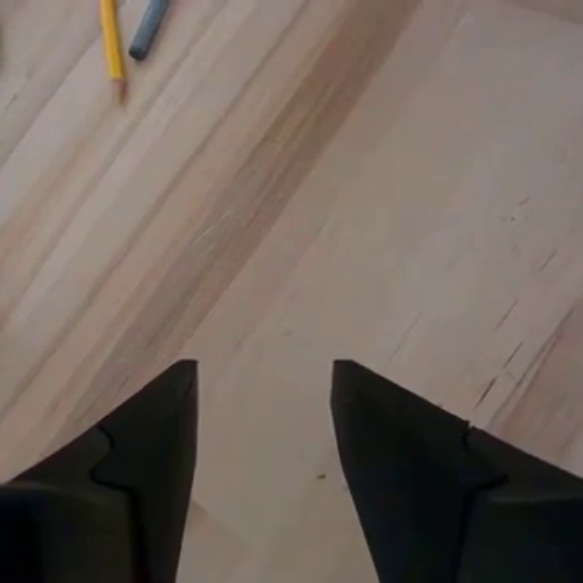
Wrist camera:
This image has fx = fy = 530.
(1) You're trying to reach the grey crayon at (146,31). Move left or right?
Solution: left
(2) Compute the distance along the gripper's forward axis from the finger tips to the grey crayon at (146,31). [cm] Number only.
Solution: 20.2
